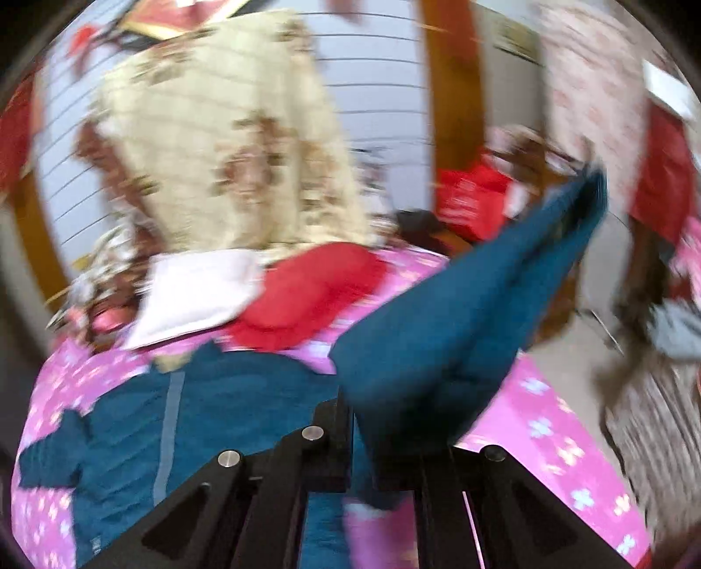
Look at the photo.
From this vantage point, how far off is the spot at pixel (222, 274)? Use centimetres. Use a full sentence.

The estimated depth of the spot at pixel (222, 274) from the camera is 65.8 cm.

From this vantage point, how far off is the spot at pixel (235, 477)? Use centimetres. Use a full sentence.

The estimated depth of the spot at pixel (235, 477) from the camera is 5.7 cm.

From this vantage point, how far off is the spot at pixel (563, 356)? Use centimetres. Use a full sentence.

The estimated depth of the spot at pixel (563, 356) from the camera is 98.6 cm.

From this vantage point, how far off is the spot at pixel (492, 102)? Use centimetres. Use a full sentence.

The estimated depth of the spot at pixel (492, 102) from the camera is 78.7 cm.

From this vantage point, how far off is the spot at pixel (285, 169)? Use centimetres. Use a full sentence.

The estimated depth of the spot at pixel (285, 169) from the camera is 78.9 cm.

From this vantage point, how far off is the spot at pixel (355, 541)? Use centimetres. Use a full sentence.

The estimated depth of the spot at pixel (355, 541) from the camera is 24.4 cm.

